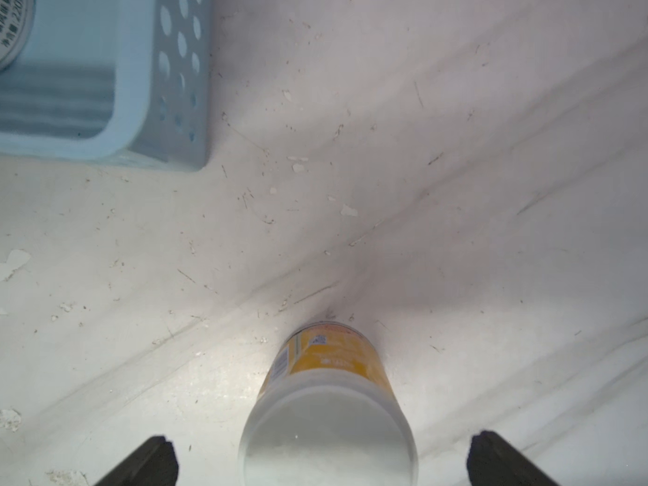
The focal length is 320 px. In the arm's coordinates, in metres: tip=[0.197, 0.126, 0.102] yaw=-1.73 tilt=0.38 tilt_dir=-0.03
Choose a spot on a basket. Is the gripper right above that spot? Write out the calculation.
Basket: at (101, 93)
Spot straight below the gripper: (323, 419)
Error right in the image ≈ -0.126 m
Error up in the image ≈ 0.134 m
Image right, in the arm's axes = (cos(yaw), sin(yaw)) = (cos(-1.73), sin(-1.73)) = (-0.159, -0.987)
Image up, in the arm's axes = (-sin(yaw), cos(yaw)) = (0.987, -0.159)
Move = error right · image right + error up · image up = -0.126 · (-0.159, -0.987) + 0.134 · (0.987, -0.159) = (0.152, 0.103) m
Goal = tip + move = (0.197, 0.126) + (0.152, 0.103) = (0.349, 0.229) m
Distance to move = √(0.152² + 0.103²) = 0.184 m
Lined up (within 0.02 m)? 0.184 ≥ 0.02, so no
